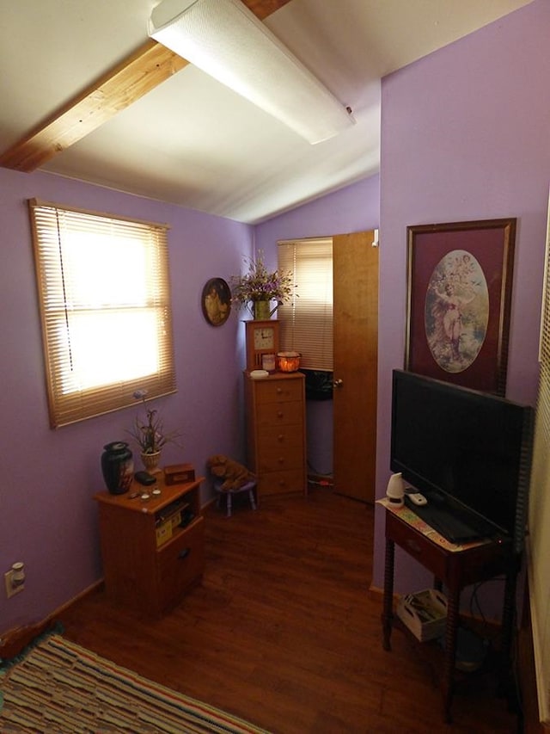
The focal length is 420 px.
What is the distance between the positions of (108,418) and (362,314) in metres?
1.95

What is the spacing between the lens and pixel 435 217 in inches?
76.5

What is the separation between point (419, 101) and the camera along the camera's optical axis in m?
1.91

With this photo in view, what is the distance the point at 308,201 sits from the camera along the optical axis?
357cm

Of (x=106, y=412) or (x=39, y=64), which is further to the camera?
(x=106, y=412)

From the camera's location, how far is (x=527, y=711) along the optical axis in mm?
1482

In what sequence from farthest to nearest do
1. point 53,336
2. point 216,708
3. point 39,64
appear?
point 53,336
point 216,708
point 39,64

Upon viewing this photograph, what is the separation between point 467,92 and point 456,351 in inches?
44.3

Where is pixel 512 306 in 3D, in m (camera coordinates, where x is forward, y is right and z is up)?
(1.79, 1.02, 0.26)

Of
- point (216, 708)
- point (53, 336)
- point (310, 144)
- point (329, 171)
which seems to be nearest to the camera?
point (216, 708)

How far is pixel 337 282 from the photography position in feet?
10.9

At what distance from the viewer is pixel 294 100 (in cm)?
175

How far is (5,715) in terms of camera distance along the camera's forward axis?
1.63 meters

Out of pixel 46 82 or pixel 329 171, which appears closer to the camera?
pixel 46 82

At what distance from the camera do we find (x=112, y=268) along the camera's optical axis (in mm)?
2348

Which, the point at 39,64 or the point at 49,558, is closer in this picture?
the point at 39,64

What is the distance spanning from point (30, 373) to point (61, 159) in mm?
1003

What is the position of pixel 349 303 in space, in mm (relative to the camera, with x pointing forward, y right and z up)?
(3266, 583, 499)

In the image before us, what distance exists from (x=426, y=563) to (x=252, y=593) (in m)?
1.10

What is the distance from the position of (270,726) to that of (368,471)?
1.97 metres

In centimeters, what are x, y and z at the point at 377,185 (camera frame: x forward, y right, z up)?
(334, 82, 146)

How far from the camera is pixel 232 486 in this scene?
3.21 meters

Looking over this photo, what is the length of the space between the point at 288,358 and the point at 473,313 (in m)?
1.78
